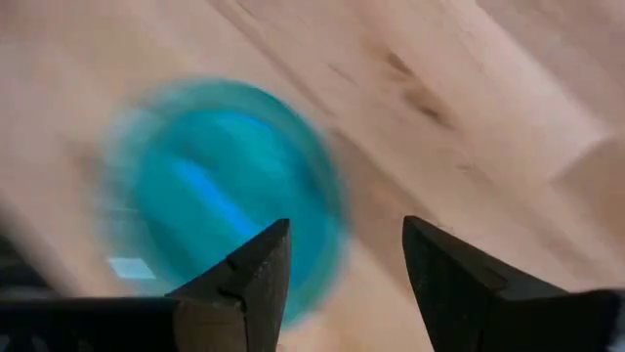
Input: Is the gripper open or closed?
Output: The gripper is open, with a gap between its two fingers.
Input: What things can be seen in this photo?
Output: Round teal dish, blue elongated item, wooden surface, black gripper fingers
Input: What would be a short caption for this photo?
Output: Blurry gripper view of a tabletop
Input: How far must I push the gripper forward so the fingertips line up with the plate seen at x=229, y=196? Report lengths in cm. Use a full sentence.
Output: In the pointing direction, the distance still to close between the jaws and the plate seen at x=229, y=196 is 8.1 cm.
